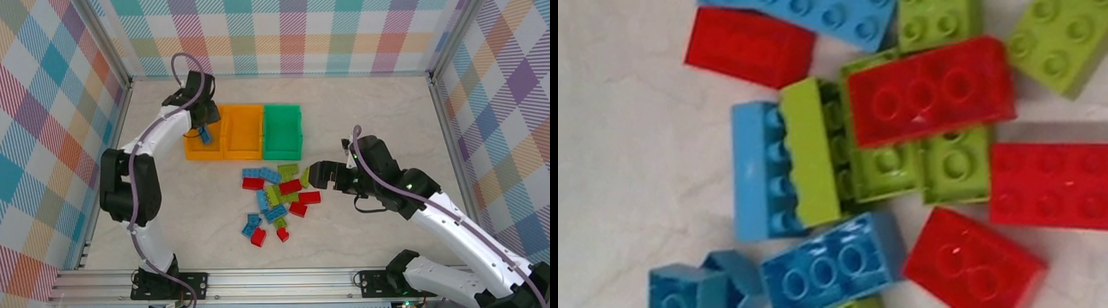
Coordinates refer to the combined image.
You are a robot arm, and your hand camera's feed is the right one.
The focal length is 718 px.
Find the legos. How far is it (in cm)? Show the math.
Position in the image: (924, 113)
Opposite edges: (850, 109), (1012, 74)
Size in pixels = sqrt((1012 - 850)^2 + (109 - 74)^2) = 166 px
Actual size ≈ 6.8 cm
Depth = focal length * actual size / size in pixels = 718 * 6.8 / 166 = 29.4 cm
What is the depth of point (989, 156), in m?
0.29
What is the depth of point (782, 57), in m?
0.34
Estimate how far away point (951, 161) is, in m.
0.30
